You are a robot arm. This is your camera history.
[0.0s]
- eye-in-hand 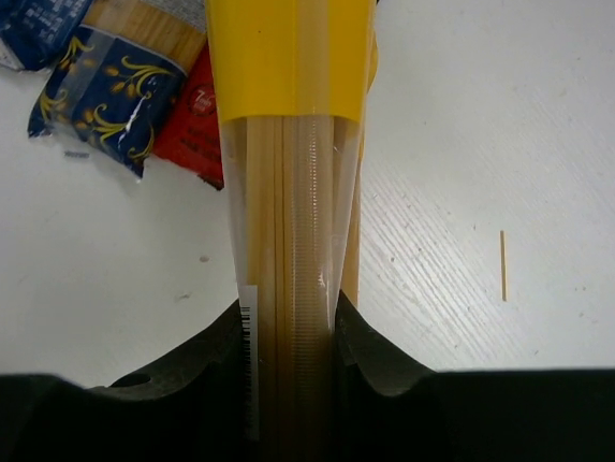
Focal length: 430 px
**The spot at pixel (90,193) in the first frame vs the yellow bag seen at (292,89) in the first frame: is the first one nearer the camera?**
No.

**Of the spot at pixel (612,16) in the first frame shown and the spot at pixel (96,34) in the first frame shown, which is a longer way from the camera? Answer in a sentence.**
The spot at pixel (612,16) in the first frame shown is the farther one.

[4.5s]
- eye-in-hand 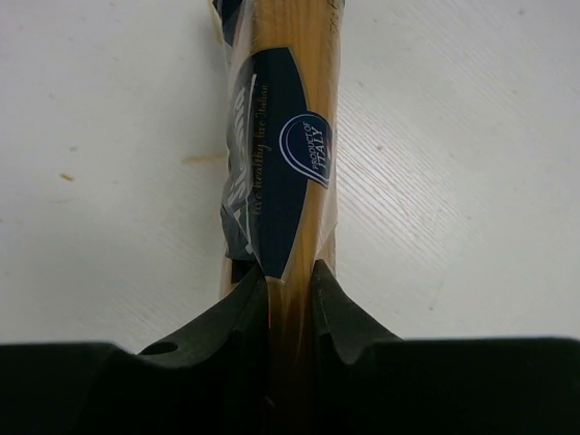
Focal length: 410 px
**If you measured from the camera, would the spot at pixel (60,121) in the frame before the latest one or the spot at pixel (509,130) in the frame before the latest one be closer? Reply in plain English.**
The spot at pixel (60,121) in the frame before the latest one, I think.

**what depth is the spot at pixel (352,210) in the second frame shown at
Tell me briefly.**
29.0 cm, roughly.

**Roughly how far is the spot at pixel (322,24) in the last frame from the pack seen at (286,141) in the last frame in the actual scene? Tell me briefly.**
About 5.4 cm.

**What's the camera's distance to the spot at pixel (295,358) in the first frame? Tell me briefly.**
Around 10.6 cm.

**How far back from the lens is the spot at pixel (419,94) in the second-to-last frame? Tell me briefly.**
About 29.8 cm.

